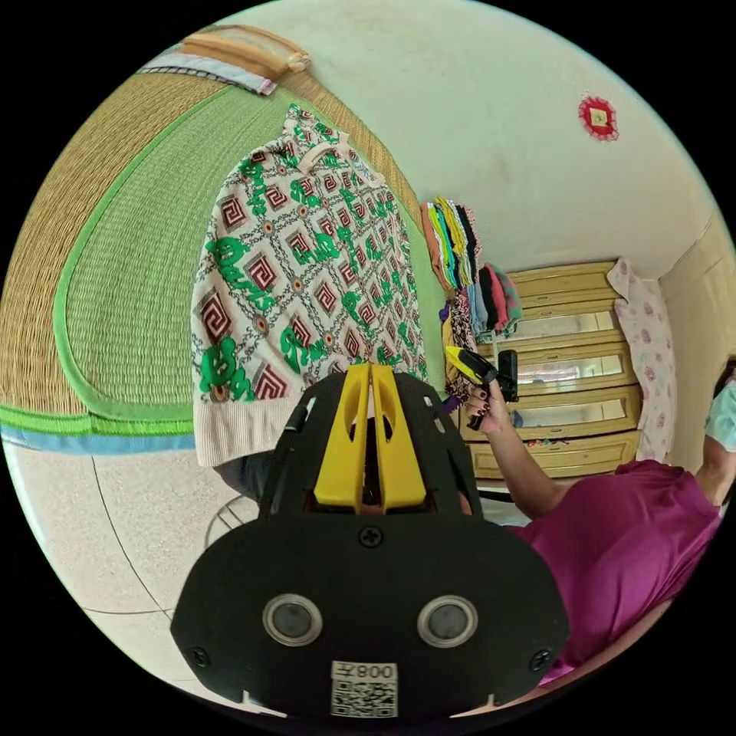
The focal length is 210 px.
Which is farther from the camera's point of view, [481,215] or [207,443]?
[481,215]

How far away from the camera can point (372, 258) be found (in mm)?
569

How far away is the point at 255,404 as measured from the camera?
24.3cm

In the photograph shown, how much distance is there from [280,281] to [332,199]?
319 millimetres

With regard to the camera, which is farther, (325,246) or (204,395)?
(325,246)

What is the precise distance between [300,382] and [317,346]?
0.077 m

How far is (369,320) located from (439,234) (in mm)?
966

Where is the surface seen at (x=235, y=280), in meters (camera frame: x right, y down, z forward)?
(-0.184, -0.124, 0.239)

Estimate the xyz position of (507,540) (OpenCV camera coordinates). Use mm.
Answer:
(39, 48, 43)

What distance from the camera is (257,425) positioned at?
0.241 meters

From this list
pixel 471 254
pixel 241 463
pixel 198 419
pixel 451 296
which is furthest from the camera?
pixel 451 296

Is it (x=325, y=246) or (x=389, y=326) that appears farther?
(x=389, y=326)

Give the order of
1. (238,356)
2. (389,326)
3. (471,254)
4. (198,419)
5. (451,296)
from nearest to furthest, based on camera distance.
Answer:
(198,419) → (238,356) → (389,326) → (471,254) → (451,296)

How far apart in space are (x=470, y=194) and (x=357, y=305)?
137.5cm

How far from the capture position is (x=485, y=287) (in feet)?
5.270

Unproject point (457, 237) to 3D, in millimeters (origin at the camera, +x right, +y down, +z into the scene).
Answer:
(478, -760, 1013)

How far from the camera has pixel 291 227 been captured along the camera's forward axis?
1.075 ft

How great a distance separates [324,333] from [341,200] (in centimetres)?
39.8

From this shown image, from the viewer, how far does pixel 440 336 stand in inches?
43.57

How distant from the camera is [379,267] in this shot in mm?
594

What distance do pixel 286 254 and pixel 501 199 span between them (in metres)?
1.617

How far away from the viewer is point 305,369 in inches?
12.59

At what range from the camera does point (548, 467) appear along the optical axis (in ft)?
5.467
